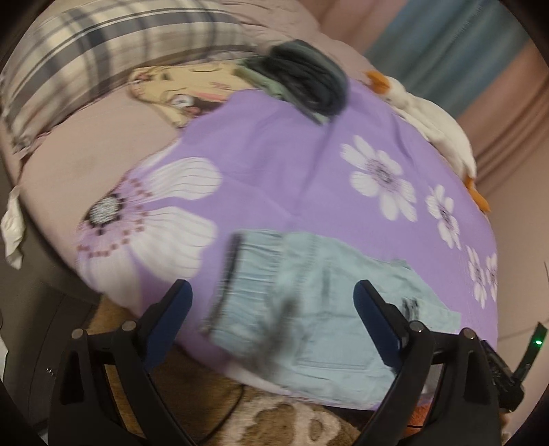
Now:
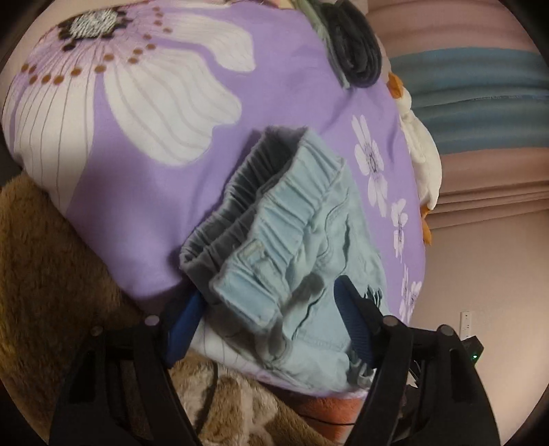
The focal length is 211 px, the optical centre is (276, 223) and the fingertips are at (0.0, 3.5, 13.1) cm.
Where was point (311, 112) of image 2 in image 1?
[284, 181]
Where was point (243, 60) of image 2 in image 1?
[207, 183]
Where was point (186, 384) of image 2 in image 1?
[241, 407]
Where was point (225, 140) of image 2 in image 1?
[211, 254]
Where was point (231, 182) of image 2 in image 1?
[221, 280]
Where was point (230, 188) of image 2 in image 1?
[221, 285]
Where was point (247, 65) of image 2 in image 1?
[212, 184]
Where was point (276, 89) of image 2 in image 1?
[242, 188]
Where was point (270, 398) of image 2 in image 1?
[333, 419]
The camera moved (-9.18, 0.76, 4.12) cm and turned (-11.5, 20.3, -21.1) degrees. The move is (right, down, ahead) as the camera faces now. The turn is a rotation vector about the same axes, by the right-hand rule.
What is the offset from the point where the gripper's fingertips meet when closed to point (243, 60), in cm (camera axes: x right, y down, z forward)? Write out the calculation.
In image 1: (207, 183)
Lens distortion: large, but it has little effect on this depth
With the camera's turn undone = (207, 183) rotated by (11.5, -20.3, 21.1) degrees = (136, 78)
Parallax in x = 136 - 243 = -107 px
Pixels from centre = 136 - 276 = -140 px
Depth = (focal length * move right - pixels from centre * move ahead) / parallax = (211 * (-9.18) - (-140) * 4.12) / (-107) = (-1936.98 - (-576.8)) / (-107) = -1360.18 / (-107) = 12.7 cm
Right of the camera: about -2.6 cm
Down from the camera: about -12.8 cm
Offset = (right, down, depth) - fingertips = (-2.6, -12.8, 12.7) - (0.0, 3.5, 13.1) = (-2.6, -16.3, -0.4) cm
Between the fingers? no
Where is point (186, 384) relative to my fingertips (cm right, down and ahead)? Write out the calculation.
In image 1: (241, 407)
Lens distortion: too large to triangulate
Depth: about 11.1 cm
Right of the camera: about -6.6 cm
Down from the camera: about 11.9 cm
Offset = (right, down, depth) - fingertips = (-6.6, 11.9, 11.1) - (0.0, 3.5, 13.1) = (-6.6, 8.4, -2.0) cm
Between the fingers? no
